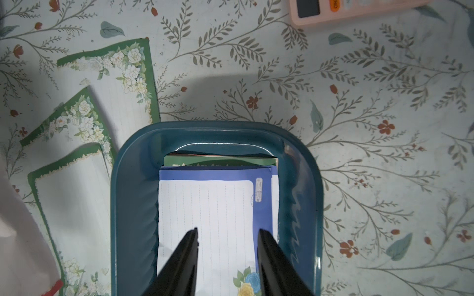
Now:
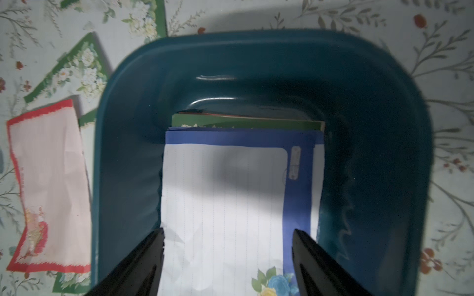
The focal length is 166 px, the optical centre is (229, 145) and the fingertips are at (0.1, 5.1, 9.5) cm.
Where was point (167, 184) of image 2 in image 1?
[162, 212]
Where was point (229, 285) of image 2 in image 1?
[216, 285]
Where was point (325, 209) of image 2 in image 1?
[282, 220]
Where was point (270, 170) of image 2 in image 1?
[241, 196]
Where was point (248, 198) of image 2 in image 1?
[227, 218]
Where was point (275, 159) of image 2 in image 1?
[244, 188]
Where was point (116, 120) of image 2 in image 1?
[125, 175]
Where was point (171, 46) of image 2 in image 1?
[163, 128]
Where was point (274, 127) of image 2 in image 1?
[242, 164]
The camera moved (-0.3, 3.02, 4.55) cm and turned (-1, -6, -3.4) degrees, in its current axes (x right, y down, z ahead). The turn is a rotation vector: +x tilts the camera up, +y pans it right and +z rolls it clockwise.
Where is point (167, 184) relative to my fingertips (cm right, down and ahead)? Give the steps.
Same point in image 1: (162, 212)
Lens distortion: small, but non-square pixels can throw off triangulation
Estimated depth ≈ 14.6 cm
Right of the camera ≈ -5.5 cm
Down from the camera ≈ 3.2 cm
Offset = (right, down, depth) - fingertips = (-5.5, 3.2, 14.6) - (0.1, 5.1, 9.5) = (-5.6, -1.9, 5.1) cm
Between the fingers? no
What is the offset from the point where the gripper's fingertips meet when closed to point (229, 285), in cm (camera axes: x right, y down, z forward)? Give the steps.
Same point in image 1: (216, 285)
Lens distortion: small
Without the rotation = (216, 285) rotated by (1, 6, 3.4) degrees = (225, 279)
Disparity in y = 279 - 285 = -6 px, too small to triangulate
Estimated depth ≈ 13.3 cm
Right of the camera ≈ 0.0 cm
Down from the camera ≈ 10.5 cm
Offset = (right, down, depth) - fingertips = (0.0, 10.5, 13.3) - (0.1, 5.1, 9.5) = (-0.1, 5.4, 3.8) cm
Between the fingers? no
